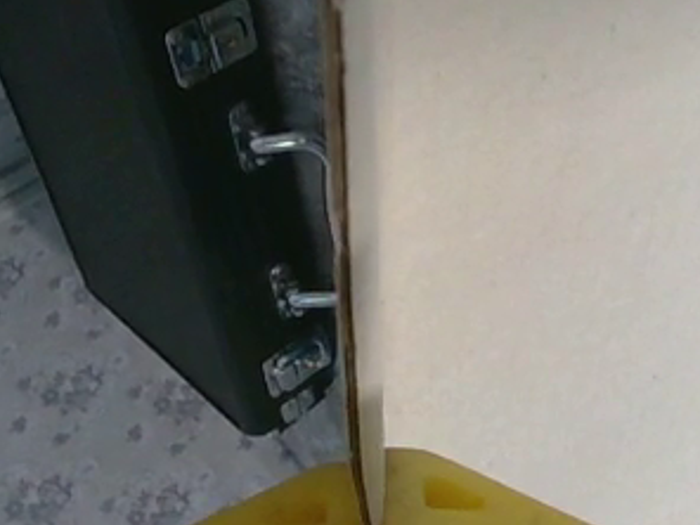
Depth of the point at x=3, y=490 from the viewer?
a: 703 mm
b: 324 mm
a
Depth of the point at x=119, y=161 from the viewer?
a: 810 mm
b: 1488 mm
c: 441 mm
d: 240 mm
c
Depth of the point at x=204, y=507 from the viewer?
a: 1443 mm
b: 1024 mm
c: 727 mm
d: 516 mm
c
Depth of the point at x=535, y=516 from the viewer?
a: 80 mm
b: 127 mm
a
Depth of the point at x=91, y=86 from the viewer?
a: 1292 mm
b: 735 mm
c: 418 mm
c
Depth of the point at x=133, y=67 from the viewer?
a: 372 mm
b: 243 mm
a
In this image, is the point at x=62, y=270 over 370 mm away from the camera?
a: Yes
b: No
a
